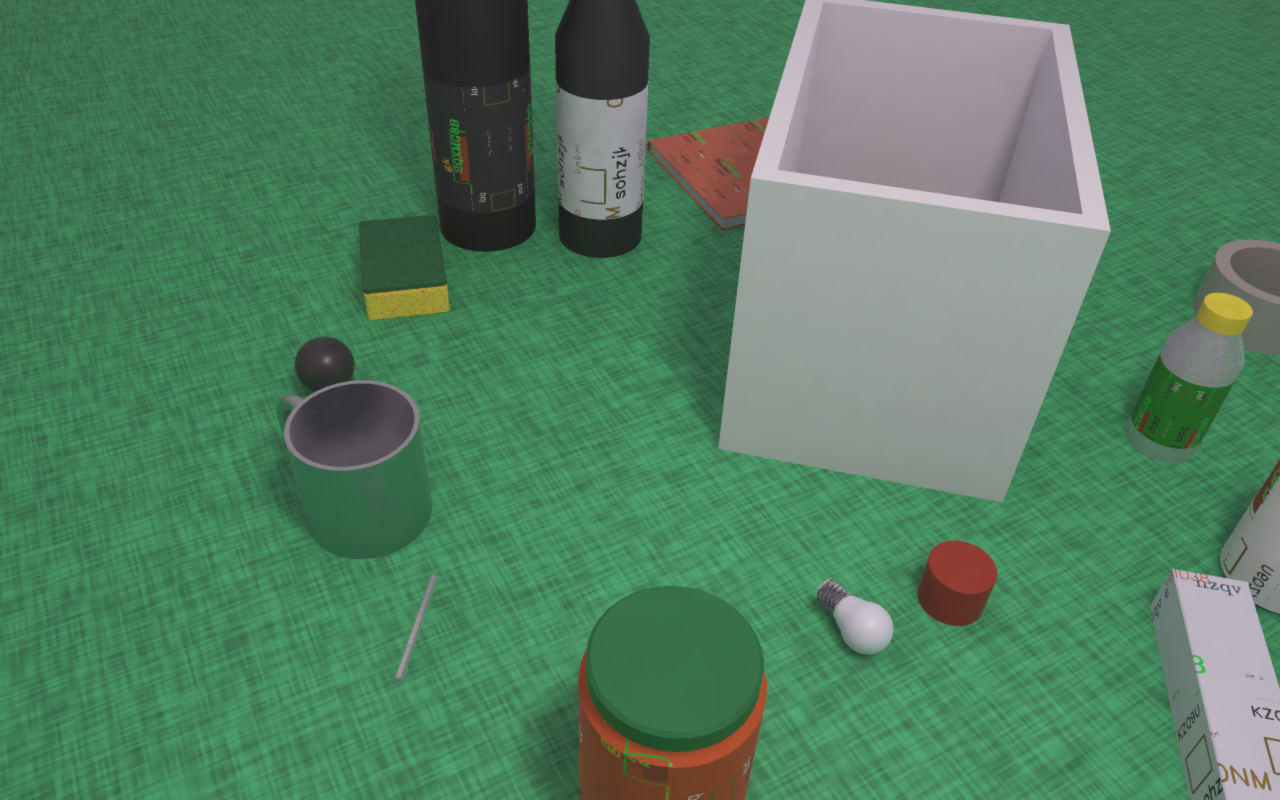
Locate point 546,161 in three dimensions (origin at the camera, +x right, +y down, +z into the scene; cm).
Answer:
(-9.5, -24.2, 104.3)

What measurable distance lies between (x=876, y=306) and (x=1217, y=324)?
0.24 metres

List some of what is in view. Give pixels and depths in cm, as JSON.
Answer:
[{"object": "jar", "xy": [669, 699], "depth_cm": 44.7}, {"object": "cylinder", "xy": [956, 583], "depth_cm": 61.6}]

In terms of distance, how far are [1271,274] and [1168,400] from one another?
0.893 ft

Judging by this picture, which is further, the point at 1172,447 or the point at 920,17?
the point at 920,17

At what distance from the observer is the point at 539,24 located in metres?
1.30

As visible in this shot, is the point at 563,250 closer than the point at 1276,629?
No

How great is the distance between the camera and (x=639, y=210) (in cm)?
91.1

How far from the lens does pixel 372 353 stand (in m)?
0.81

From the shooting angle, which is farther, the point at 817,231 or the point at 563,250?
the point at 563,250

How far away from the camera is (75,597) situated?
0.63m

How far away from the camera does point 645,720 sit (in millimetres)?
439

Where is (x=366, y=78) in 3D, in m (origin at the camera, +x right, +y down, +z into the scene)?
(-0.311, -0.365, 1.170)

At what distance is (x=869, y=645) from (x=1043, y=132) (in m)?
0.39

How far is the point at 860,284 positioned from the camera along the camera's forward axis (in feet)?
2.05

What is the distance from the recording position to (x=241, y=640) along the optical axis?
0.61 meters

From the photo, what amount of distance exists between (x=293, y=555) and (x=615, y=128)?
41.8cm

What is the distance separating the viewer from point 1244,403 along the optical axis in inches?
31.51
